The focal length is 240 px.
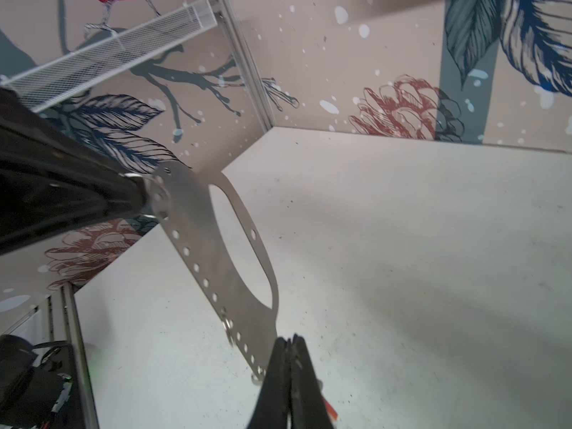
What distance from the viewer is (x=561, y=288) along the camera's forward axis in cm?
26.1

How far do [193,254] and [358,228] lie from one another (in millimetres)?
336

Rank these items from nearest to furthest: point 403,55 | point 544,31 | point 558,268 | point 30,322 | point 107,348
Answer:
point 558,268
point 544,31
point 107,348
point 403,55
point 30,322

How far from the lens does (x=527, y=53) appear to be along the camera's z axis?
14.35 inches

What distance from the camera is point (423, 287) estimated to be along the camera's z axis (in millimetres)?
312

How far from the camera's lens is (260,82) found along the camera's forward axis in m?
0.799

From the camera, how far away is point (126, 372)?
0.384m

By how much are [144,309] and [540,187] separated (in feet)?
2.237

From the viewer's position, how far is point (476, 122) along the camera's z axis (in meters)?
0.463

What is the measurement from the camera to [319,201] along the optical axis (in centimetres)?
49.7

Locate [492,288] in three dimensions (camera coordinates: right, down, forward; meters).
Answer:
(0.247, 0.083, 0.284)

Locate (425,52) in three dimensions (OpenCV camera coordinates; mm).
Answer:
(268, -291, 453)

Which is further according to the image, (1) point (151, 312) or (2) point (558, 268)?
(1) point (151, 312)

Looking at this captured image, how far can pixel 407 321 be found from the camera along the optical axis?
0.294 m

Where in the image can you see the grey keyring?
[215, 238]

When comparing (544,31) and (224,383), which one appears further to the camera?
(544,31)

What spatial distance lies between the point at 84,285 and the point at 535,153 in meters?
1.016

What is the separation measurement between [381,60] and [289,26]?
25.6 cm
